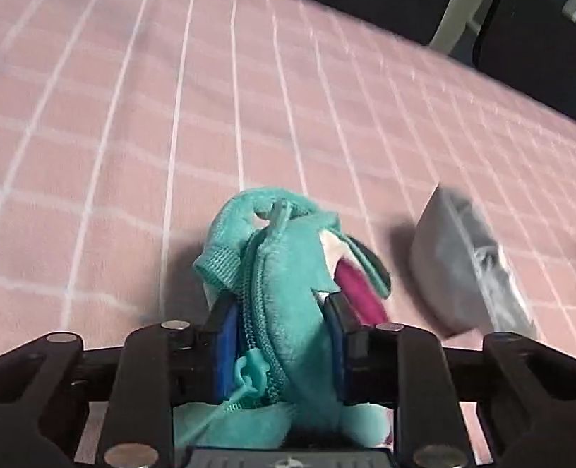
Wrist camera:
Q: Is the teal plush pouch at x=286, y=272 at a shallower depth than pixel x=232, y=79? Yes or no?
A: yes
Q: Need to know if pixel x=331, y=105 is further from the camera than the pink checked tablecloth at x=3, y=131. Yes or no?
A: yes
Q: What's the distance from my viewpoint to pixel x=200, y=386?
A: 0.101 metres
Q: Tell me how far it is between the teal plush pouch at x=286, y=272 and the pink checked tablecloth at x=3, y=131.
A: 0.176 metres
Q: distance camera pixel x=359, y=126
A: 0.387 metres
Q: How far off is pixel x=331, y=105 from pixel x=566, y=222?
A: 0.242 metres
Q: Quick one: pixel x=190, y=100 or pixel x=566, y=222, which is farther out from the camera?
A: pixel x=566, y=222
